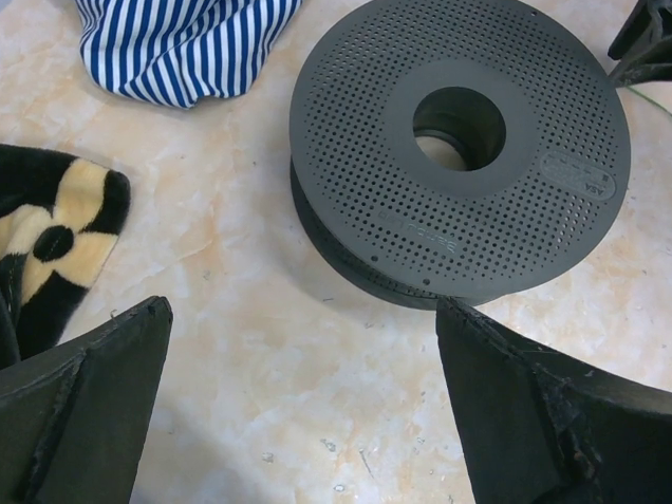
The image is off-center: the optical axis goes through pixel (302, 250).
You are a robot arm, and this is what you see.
To reach the black round spool, what x, y, z offset in inches should be added to the fingertip position? Axes are the camera's: x right, y down, z forward.
[3.7, -5.0, 4.9]
